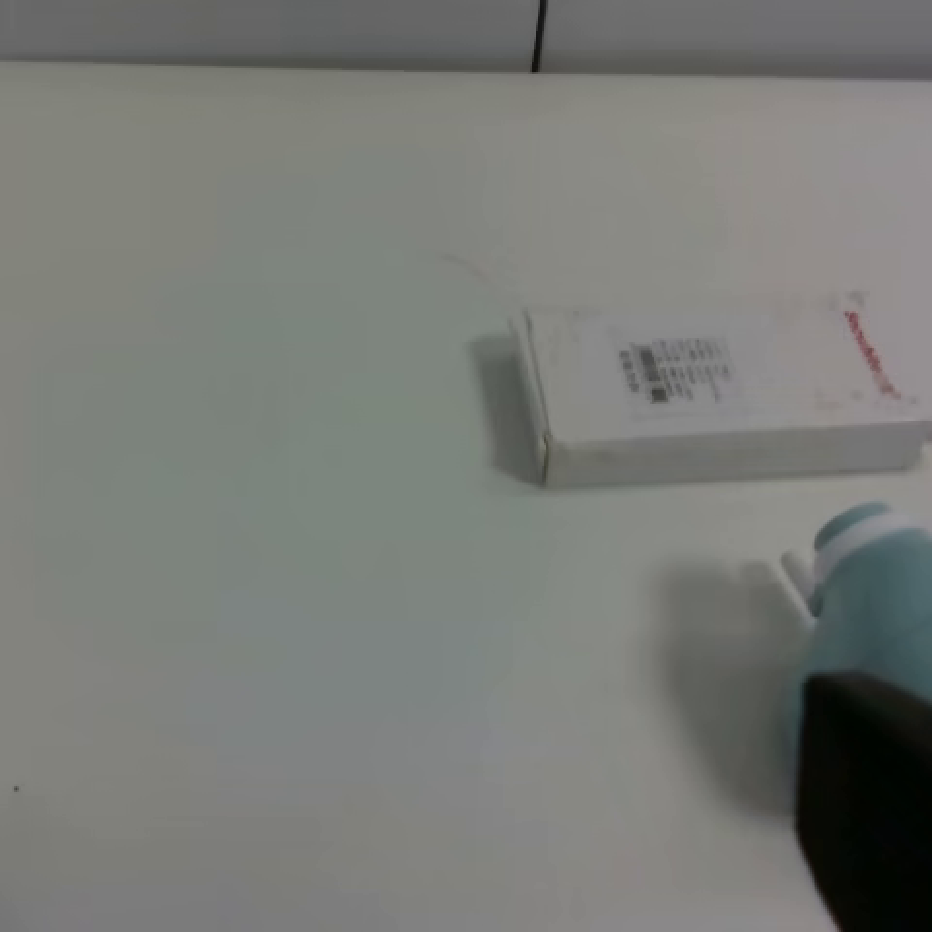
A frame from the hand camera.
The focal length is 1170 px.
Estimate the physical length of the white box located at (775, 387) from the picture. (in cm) Around 14.3 cm, longest side.
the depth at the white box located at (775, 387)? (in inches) Estimated at 17.9 in.
